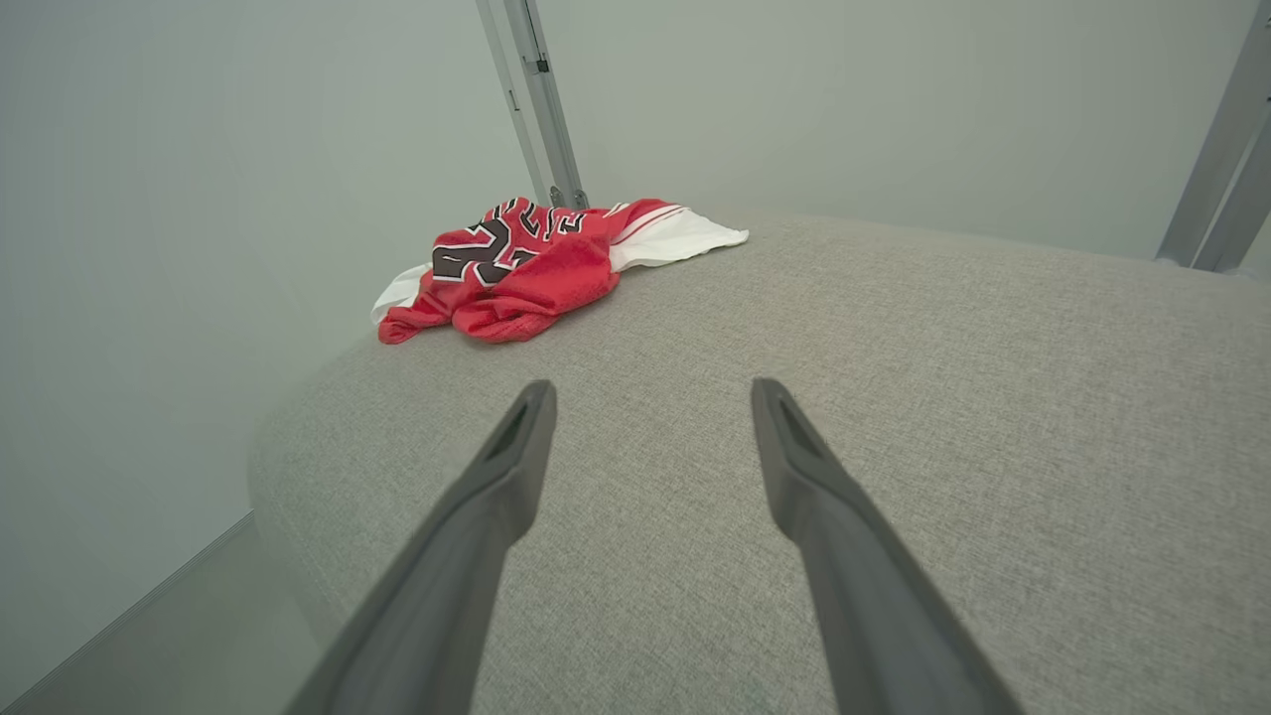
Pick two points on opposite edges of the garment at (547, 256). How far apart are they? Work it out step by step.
Real size ≈ 31.2 cm
Edge pixels: (378, 333), (666, 202)
Size in the image = √((666 - 378)² + (333 - 202)²) = 316 px
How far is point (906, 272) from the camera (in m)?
0.346
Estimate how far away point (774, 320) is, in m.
0.323
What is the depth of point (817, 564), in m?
0.074
